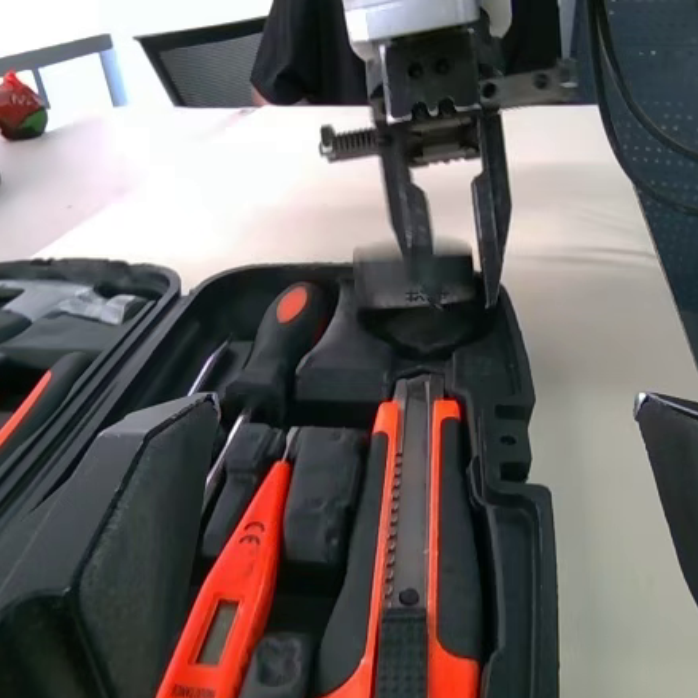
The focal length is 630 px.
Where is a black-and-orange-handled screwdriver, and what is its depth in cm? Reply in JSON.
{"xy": [199, 687], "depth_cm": 13.6}
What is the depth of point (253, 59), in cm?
112.6
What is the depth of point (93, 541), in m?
0.06
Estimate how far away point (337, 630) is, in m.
0.15
